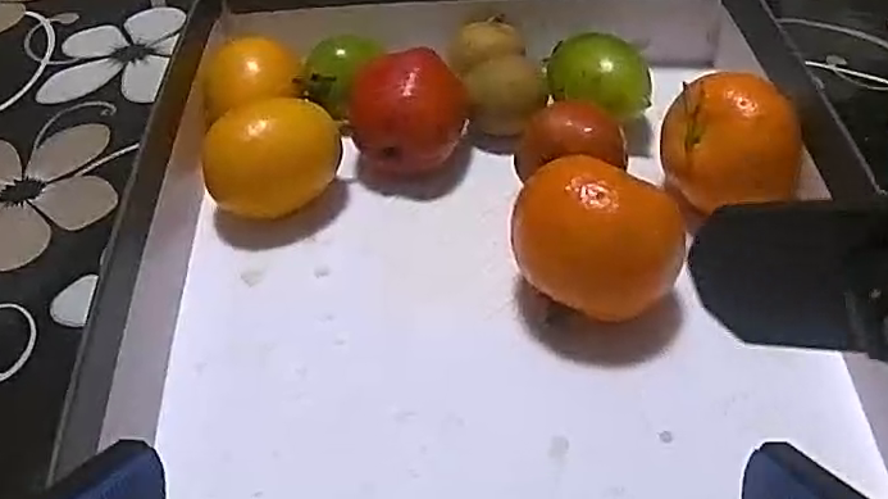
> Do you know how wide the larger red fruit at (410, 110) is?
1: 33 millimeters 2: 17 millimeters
1
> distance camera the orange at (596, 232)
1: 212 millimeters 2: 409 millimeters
1
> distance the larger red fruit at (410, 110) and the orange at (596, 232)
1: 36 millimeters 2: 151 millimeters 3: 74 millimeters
3
